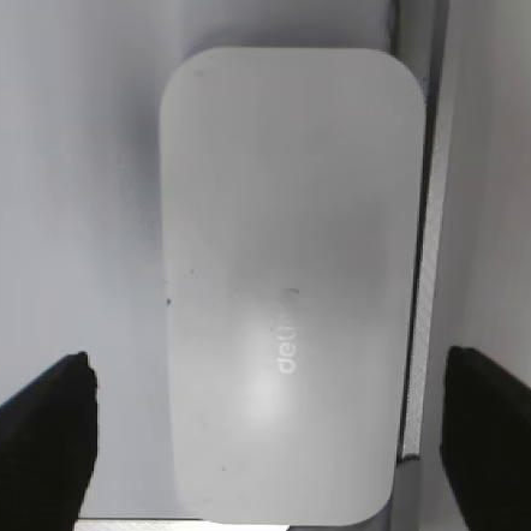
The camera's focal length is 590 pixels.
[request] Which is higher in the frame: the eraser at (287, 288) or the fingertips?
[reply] The eraser at (287, 288) is higher in the frame.
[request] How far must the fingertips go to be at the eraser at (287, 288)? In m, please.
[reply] I'd put it at 0.041 meters.
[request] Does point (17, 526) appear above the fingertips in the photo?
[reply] No.
